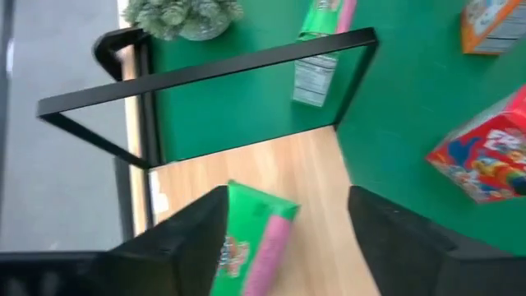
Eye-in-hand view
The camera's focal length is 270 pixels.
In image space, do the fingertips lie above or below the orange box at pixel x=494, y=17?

below

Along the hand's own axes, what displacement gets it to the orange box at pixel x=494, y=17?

right by 245 mm, up by 94 mm and forward by 232 mm

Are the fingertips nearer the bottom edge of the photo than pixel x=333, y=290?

no

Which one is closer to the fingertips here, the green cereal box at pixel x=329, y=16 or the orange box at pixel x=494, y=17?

the green cereal box

